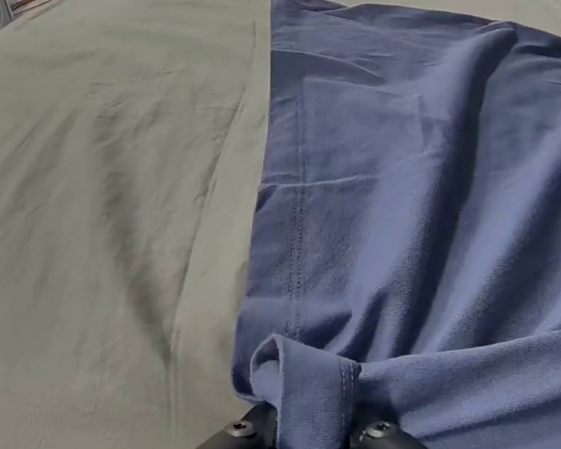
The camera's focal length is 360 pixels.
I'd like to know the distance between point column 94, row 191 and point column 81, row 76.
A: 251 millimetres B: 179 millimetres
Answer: B
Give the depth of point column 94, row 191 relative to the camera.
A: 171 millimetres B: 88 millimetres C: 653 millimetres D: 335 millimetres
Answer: A
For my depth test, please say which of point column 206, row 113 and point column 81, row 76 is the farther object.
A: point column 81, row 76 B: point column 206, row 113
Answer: A
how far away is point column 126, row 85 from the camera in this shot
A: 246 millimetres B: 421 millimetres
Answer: A
